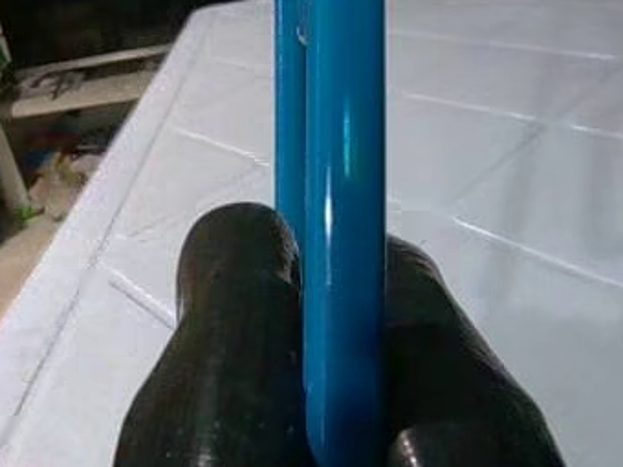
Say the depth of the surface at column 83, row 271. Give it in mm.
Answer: 301 millimetres
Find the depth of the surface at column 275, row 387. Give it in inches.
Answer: 2.5 inches
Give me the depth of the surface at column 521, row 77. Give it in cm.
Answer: 44.4 centimetres
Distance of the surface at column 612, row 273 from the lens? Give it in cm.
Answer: 25.8 centimetres
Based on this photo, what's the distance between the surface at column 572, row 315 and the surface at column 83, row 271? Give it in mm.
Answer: 186 millimetres
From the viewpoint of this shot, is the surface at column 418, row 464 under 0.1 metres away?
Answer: yes
